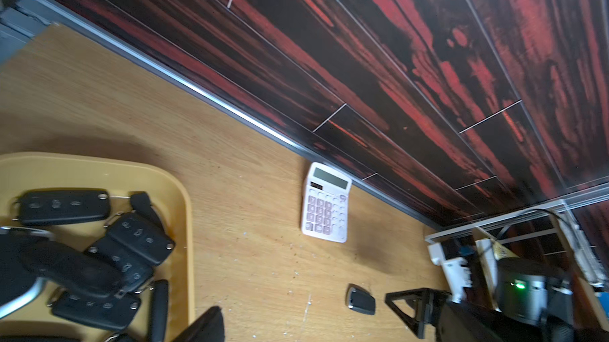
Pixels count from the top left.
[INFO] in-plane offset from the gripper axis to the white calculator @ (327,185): 0.005 m to the left, then 0.137 m down
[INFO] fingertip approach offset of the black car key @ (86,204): 0.158 m
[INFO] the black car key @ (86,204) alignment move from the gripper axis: 0.276 m to the left, then 0.042 m down
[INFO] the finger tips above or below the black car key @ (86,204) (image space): below
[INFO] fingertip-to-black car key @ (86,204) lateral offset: 0.276 m to the left
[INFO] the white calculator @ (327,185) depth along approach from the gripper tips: 0.397 m
